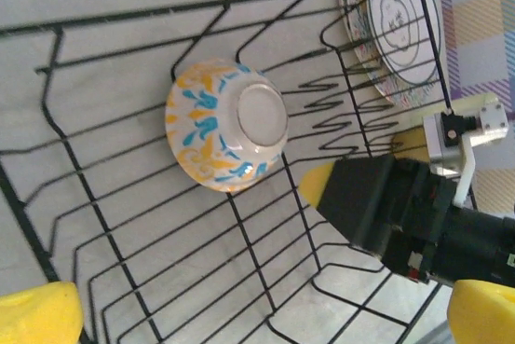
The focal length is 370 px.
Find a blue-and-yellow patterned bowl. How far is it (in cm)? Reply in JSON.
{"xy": [225, 114], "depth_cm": 28.1}
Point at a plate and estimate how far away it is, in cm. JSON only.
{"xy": [395, 7], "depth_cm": 55.4}
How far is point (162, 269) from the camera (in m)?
0.321
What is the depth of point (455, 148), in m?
0.262
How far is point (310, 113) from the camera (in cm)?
45.1
